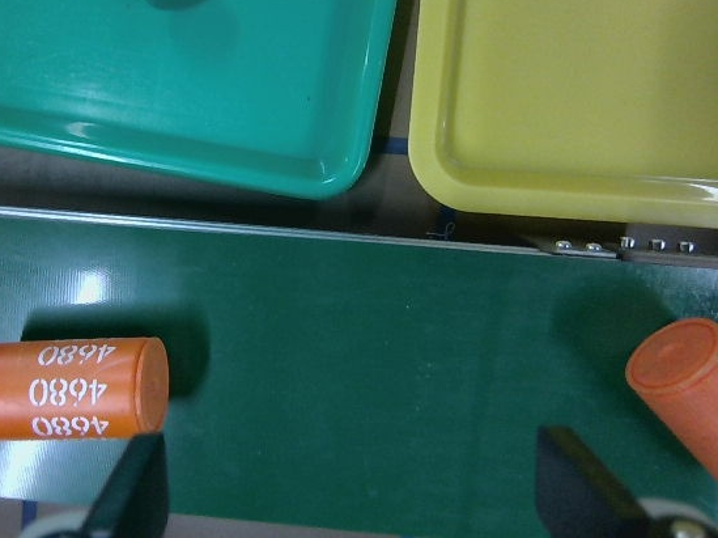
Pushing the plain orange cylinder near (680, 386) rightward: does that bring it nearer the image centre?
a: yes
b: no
b
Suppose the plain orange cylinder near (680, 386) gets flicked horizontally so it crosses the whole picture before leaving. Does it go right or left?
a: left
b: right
a
